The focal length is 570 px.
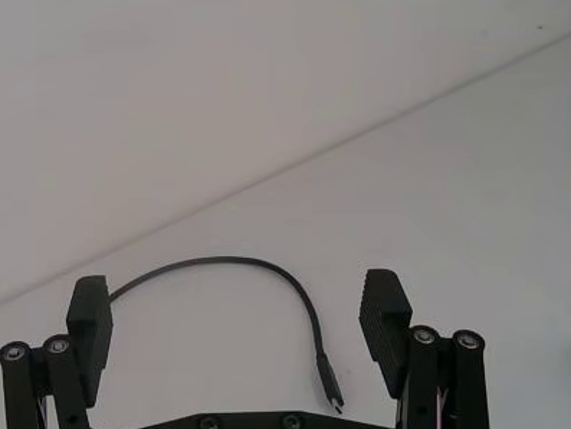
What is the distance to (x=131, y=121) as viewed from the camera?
0.482 meters

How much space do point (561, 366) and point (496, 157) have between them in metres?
0.256

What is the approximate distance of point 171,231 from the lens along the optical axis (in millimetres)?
528

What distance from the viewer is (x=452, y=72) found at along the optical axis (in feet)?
2.296

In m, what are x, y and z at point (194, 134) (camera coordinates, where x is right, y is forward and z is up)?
(-0.084, 0.520, 0.073)

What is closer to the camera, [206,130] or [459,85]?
[206,130]

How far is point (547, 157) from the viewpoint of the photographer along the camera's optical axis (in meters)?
0.507

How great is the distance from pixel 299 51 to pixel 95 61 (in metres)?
0.197

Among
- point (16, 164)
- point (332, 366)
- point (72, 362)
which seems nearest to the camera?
point (72, 362)

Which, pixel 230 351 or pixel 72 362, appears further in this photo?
pixel 230 351

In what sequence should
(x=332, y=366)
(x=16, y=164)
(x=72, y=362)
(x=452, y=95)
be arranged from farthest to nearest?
(x=452, y=95) > (x=16, y=164) > (x=332, y=366) > (x=72, y=362)

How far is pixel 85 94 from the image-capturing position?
45.0 cm

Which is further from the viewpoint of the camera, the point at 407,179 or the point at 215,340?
the point at 407,179

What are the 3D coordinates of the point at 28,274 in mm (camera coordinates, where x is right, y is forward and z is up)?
(-227, 474, -52)

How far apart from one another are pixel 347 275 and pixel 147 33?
251mm

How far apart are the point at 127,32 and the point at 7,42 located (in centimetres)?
9.2

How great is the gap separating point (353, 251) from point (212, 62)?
8.17 inches

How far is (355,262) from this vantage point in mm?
431

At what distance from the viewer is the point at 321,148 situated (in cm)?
61.5

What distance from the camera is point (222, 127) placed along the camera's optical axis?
1.752 feet

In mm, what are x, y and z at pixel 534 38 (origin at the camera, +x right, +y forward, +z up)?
(311, 772, 220)

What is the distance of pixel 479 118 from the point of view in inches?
24.26

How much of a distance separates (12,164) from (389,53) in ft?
1.301
